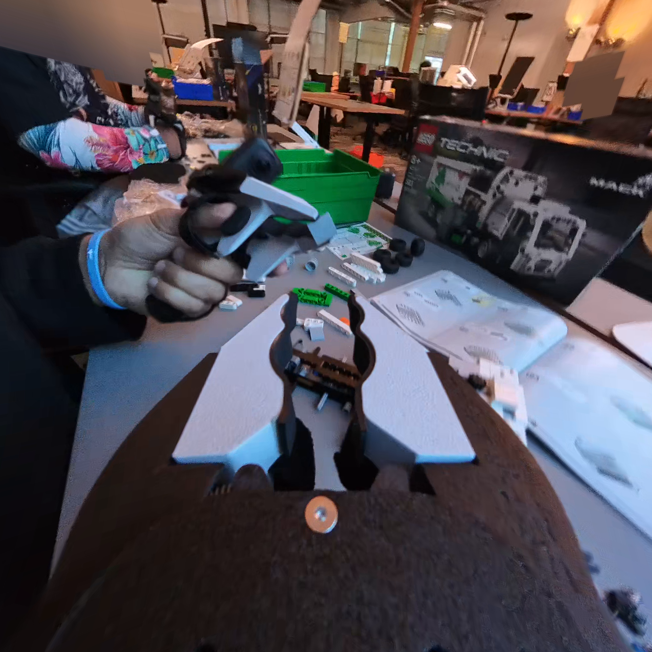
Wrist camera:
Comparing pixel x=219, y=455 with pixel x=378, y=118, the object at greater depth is pixel x=378, y=118.
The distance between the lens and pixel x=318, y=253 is 0.483 m.
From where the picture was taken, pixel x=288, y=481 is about 0.210 m away.
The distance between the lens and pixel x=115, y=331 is 0.265 m.
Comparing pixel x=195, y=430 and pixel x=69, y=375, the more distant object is pixel x=69, y=375.
